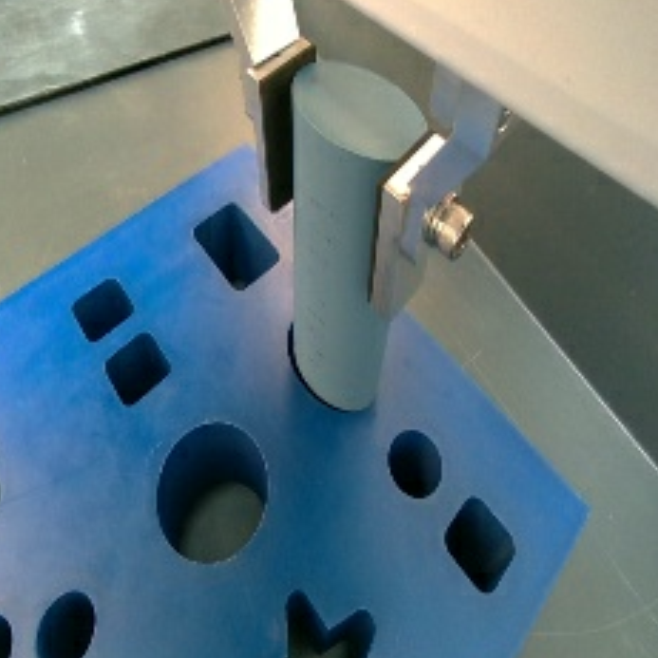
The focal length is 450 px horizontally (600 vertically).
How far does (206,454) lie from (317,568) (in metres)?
0.067

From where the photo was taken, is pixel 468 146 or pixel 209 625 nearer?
pixel 468 146

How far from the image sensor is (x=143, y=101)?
1.183 feet

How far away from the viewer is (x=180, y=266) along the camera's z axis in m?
0.223

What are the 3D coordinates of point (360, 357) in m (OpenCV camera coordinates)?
(0.012, 0.008, 0.167)

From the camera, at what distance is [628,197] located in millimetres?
239

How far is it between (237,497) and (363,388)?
0.281 feet

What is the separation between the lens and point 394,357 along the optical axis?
0.687 ft

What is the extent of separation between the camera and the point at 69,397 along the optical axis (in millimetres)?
186

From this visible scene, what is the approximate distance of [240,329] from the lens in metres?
0.209

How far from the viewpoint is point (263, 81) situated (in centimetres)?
12.4

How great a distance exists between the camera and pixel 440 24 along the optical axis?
76 mm

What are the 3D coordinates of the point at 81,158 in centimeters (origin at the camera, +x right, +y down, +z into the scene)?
(-18.6, -9.6, 32.4)

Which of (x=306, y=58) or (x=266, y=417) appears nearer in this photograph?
(x=306, y=58)

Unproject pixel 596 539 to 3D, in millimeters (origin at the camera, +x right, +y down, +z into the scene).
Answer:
(137, 81, 230)

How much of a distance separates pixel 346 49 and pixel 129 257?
25.4cm

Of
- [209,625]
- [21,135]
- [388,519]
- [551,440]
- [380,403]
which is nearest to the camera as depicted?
[209,625]

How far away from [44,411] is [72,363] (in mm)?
19

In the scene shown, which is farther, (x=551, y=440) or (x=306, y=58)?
(x=551, y=440)

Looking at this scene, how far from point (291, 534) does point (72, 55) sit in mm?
352

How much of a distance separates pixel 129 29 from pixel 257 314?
28.0 cm

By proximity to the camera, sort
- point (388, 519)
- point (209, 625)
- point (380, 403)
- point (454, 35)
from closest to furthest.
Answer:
1. point (454, 35)
2. point (209, 625)
3. point (388, 519)
4. point (380, 403)

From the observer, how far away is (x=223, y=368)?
199 millimetres
